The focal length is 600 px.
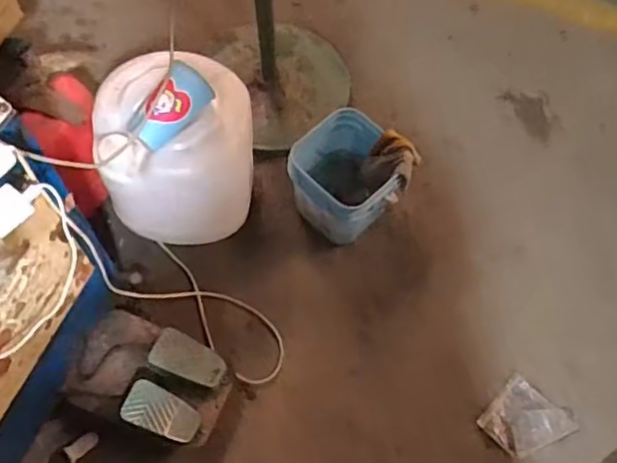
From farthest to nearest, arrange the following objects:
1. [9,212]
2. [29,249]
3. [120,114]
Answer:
[120,114] → [29,249] → [9,212]

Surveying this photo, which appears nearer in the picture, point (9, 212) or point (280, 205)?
point (9, 212)

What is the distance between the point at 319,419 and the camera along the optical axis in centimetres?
123.0

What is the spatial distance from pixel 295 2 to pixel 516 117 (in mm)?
717

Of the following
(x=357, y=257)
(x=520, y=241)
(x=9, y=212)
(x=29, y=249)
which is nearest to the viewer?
(x=9, y=212)

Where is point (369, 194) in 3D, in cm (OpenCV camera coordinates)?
(12.8, -7.9, 126.0)

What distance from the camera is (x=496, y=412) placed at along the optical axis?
4.035 feet

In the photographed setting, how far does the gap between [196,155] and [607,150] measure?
3.200 ft

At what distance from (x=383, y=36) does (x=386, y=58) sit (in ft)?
0.21

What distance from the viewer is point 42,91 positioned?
1.12 metres

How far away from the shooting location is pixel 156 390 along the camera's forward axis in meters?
1.08

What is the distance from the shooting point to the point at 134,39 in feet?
5.31

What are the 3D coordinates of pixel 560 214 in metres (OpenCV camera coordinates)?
(0.641, -0.044, 1.516)

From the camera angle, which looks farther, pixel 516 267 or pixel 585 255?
pixel 516 267

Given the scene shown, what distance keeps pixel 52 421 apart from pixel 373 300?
703 millimetres

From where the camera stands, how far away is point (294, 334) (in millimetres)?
1284

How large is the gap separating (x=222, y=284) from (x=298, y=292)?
17.4cm

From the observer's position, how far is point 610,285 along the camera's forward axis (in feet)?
4.68

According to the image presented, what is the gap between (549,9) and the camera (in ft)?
5.77

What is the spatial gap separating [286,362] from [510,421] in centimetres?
47.8

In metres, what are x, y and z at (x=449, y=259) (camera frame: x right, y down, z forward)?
(0.317, 0.064, 1.347)

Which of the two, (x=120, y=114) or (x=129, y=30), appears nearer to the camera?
(x=120, y=114)

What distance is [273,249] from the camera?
1.39 metres
